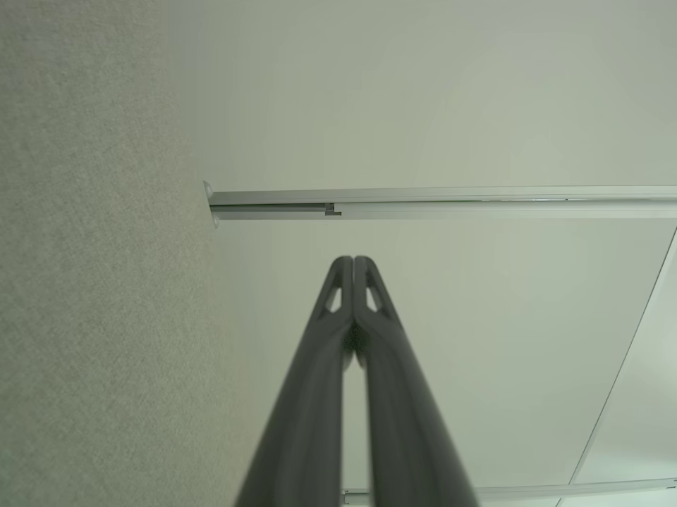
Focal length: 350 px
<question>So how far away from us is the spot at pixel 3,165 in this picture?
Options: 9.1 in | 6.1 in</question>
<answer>6.1 in</answer>
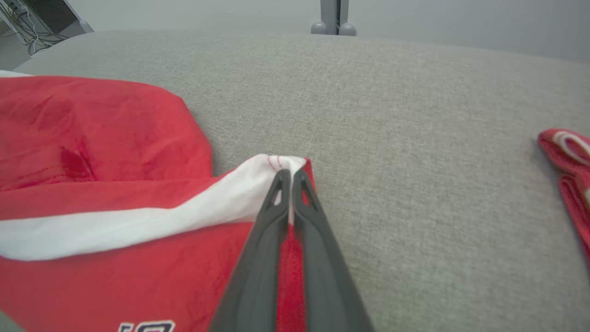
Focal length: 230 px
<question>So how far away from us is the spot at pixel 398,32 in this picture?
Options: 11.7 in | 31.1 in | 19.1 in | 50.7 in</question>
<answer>19.1 in</answer>
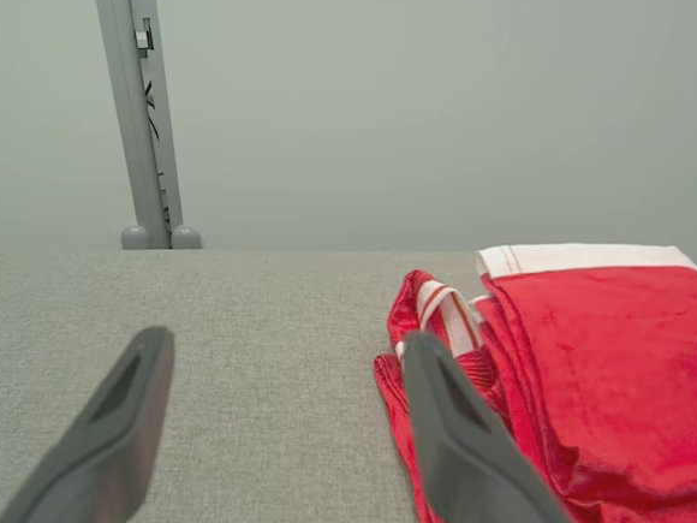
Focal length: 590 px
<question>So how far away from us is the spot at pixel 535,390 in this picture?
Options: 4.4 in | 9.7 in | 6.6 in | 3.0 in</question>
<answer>9.7 in</answer>
